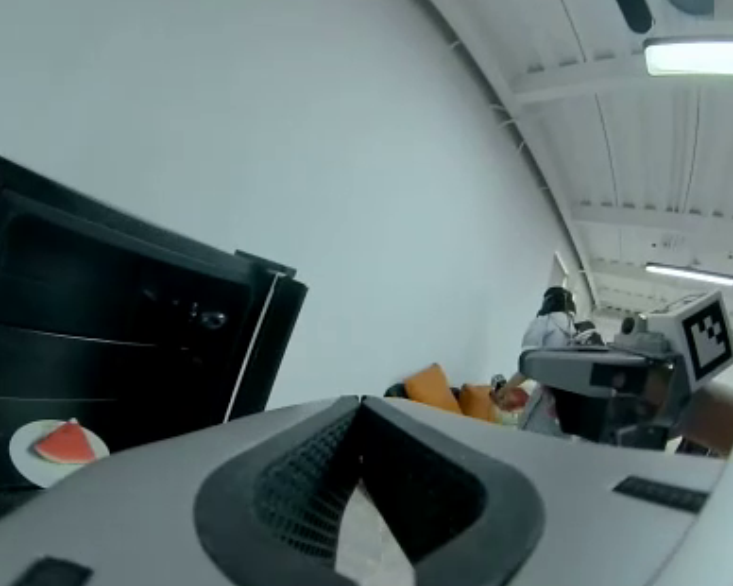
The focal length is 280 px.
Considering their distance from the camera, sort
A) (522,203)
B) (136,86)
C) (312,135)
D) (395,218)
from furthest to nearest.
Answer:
(522,203)
(395,218)
(312,135)
(136,86)

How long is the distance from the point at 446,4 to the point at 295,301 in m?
1.866

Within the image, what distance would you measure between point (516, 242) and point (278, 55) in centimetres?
228.5

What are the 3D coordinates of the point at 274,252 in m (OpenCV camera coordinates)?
(-0.358, -0.155, 1.072)

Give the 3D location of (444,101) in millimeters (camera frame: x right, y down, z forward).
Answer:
(511, -1194, 1522)

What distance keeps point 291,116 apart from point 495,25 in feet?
4.920

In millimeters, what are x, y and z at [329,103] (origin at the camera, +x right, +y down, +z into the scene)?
(-158, -831, 1075)

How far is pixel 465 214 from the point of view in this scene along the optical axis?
5.911ft

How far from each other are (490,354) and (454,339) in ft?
2.077

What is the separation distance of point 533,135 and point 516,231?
82.8cm

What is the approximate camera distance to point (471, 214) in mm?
1840

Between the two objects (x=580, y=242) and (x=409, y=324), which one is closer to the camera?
(x=409, y=324)

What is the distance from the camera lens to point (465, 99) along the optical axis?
1.648 metres

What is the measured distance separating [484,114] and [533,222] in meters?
1.212

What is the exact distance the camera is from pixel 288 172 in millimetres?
1037

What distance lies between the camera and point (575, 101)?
1.568 m

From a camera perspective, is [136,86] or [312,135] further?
[312,135]

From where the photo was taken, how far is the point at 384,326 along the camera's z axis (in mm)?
1518

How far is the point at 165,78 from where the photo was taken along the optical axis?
66.0 centimetres

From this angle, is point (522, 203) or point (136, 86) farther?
point (522, 203)

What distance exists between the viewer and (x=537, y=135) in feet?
6.446

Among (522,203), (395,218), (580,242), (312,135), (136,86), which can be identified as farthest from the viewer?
(580,242)

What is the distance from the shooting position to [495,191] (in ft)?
6.593
